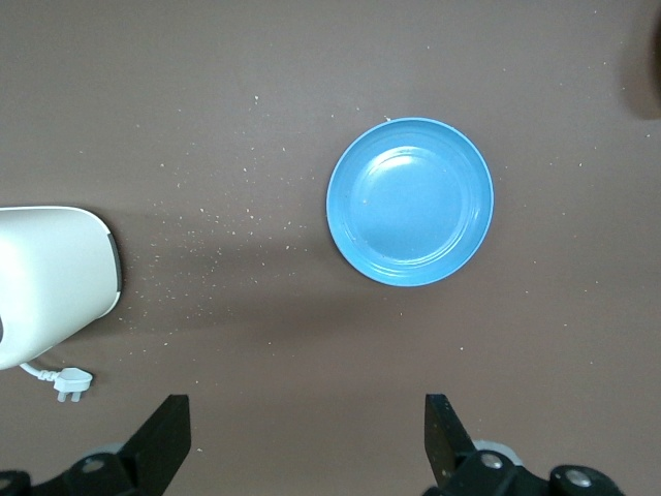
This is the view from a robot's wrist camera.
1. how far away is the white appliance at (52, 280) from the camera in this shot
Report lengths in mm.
347mm
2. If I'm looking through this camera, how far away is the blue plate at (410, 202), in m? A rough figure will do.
0.49m
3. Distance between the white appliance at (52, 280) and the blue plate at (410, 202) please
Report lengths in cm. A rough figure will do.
38cm
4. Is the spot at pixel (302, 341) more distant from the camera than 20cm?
Yes
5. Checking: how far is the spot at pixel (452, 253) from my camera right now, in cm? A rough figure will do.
49cm
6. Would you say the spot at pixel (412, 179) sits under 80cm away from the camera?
Yes
